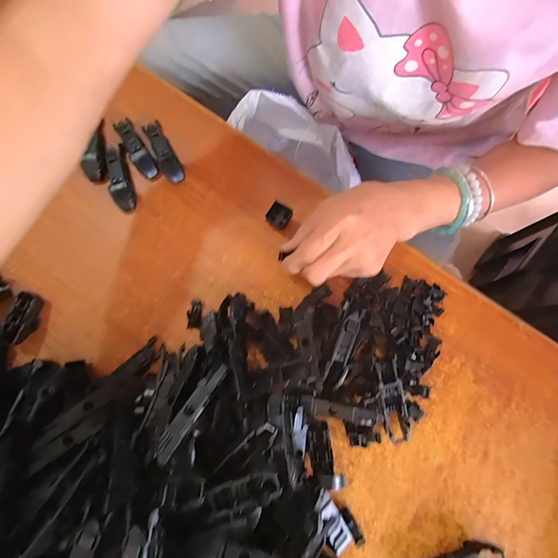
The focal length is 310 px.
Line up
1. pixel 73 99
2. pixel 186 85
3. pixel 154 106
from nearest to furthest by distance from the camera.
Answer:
pixel 73 99 < pixel 154 106 < pixel 186 85

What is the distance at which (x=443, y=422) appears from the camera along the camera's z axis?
25.9cm

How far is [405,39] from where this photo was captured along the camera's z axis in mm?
232

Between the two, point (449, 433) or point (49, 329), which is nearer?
point (449, 433)

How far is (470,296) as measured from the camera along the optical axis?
0.924 ft

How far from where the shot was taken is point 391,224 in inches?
9.97

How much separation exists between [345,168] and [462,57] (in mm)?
161

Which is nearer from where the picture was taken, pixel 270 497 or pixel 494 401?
pixel 270 497

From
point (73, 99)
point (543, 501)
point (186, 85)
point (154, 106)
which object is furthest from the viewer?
point (186, 85)

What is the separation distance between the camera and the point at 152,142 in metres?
0.309

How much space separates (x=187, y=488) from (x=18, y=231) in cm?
20.0

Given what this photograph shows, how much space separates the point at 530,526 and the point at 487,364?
12.4 cm

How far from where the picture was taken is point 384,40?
0.233 metres

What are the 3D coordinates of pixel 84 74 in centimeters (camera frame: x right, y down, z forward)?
(-11.8, -12.4, 18.6)

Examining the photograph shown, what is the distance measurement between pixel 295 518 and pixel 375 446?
0.086 metres

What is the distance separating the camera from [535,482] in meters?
0.249

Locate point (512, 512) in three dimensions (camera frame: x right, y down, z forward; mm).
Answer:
(185, 185, 244)

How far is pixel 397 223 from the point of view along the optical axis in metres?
0.258

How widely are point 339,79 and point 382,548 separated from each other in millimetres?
401

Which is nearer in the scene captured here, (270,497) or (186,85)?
(270,497)

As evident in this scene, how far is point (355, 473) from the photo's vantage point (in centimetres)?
25.4

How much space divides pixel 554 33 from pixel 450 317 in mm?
204

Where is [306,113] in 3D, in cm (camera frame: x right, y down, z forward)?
(3.4, -20.7, 38.6)
